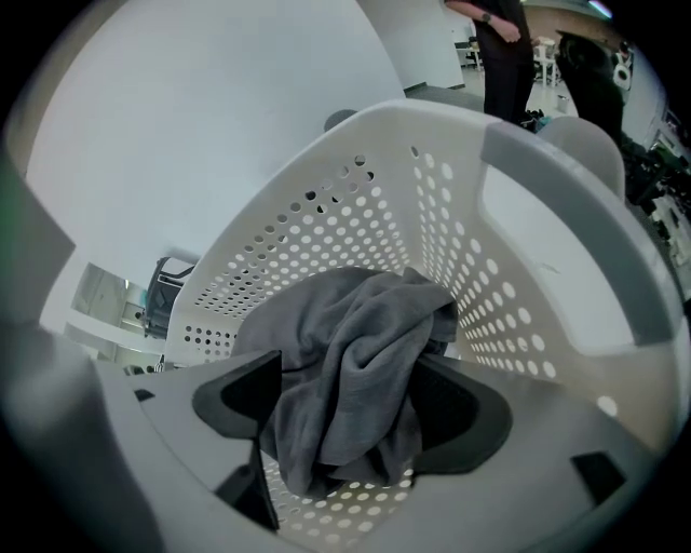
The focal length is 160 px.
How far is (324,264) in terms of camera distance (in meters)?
0.188

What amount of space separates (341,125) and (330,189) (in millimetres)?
51

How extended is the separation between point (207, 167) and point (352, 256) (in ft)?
4.303

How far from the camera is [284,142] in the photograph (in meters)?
0.810

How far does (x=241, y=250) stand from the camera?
0.144 metres

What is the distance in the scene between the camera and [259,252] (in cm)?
15.3

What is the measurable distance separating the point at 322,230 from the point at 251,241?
69mm

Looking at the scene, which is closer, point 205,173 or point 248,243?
point 248,243

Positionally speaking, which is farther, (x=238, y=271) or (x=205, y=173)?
(x=205, y=173)

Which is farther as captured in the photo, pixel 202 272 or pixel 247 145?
pixel 247 145

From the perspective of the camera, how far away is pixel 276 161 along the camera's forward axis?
90.4cm

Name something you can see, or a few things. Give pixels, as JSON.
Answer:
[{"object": "basket walls", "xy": [561, 183]}]

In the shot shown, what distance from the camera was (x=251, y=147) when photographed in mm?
779

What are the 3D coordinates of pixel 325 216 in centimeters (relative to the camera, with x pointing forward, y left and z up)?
(14.1, 1.7, 5.3)

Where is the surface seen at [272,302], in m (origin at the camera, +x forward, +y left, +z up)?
(0.158, 0.074, -0.029)

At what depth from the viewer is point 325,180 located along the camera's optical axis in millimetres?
115

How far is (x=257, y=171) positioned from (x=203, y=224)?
0.732 meters

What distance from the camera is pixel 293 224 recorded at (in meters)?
0.140
